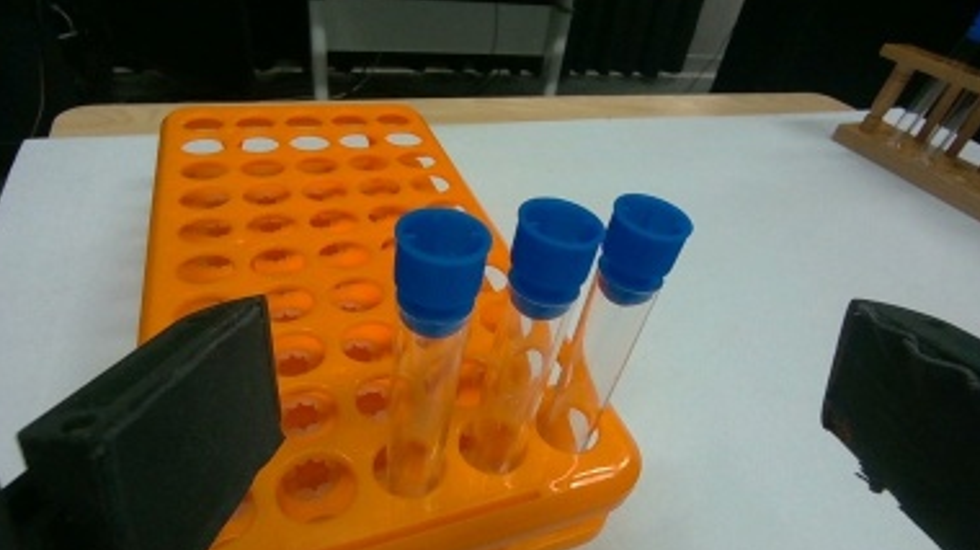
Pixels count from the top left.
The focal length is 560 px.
From the camera's perspective, is 'to the right of the blue cap at x=442, y=238' a wrong description of where the blue-capped tube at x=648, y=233 is?
no
If I stand where the camera is, which way do I move my hand to go from the blue-capped tube to the blue cap at x=442, y=238, right or left?
left
